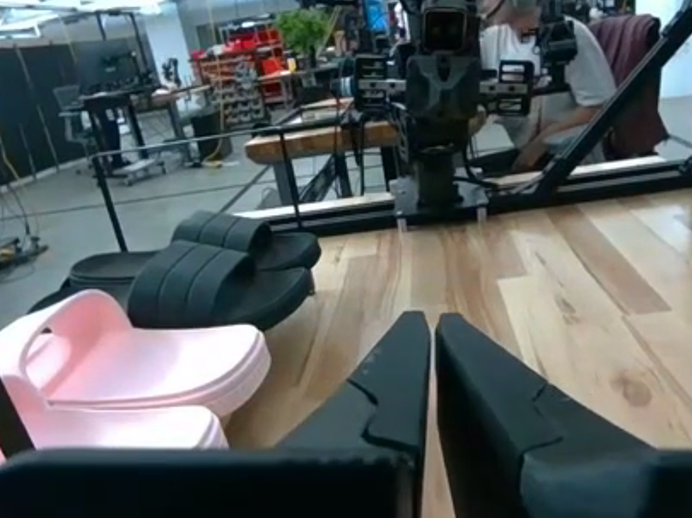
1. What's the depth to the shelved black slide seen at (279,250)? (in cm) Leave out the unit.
53.3
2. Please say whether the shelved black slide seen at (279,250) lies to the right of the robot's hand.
No
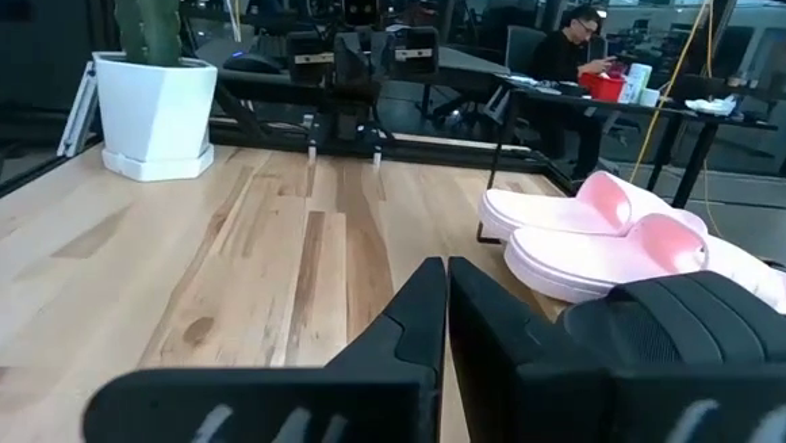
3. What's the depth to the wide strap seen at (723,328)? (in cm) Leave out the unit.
26.4
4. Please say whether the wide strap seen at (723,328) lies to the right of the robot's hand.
Yes
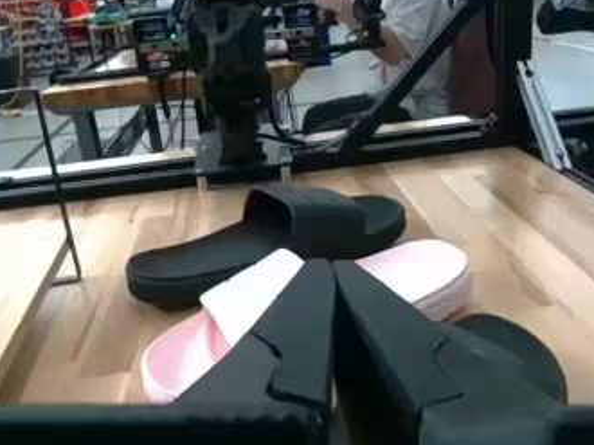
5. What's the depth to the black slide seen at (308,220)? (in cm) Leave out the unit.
50.0
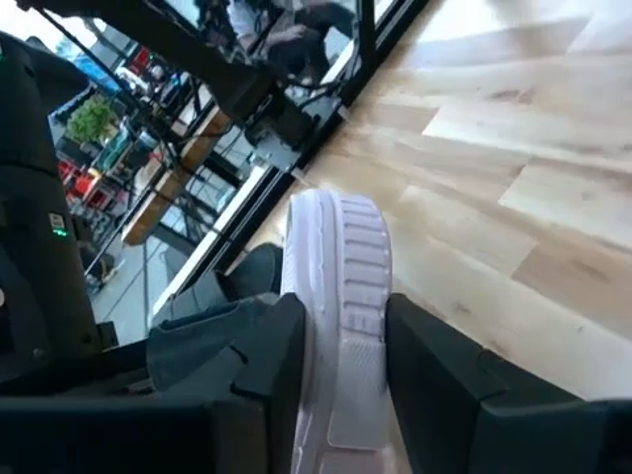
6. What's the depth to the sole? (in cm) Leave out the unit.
10.5
